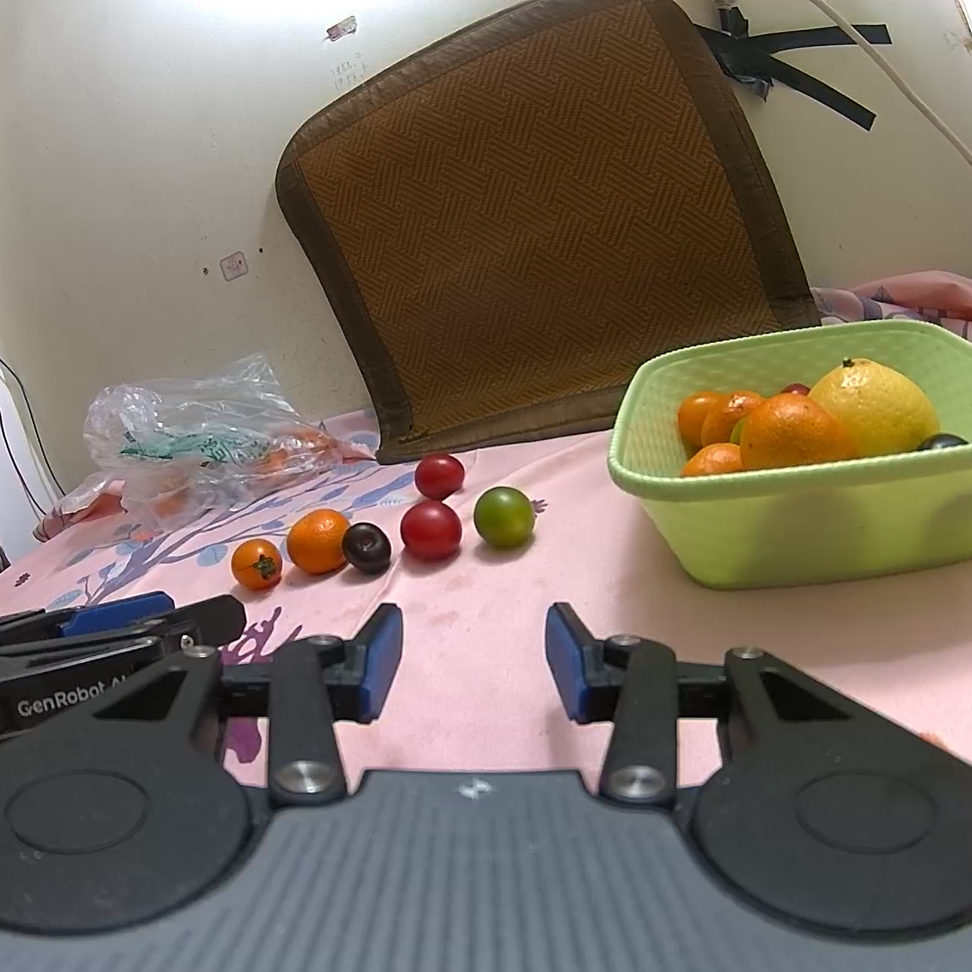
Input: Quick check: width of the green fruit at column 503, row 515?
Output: 2.9 centimeters
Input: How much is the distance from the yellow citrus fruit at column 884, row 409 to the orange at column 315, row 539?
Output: 27.4 centimeters
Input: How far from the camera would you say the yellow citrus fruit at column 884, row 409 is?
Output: 15.7 centimeters
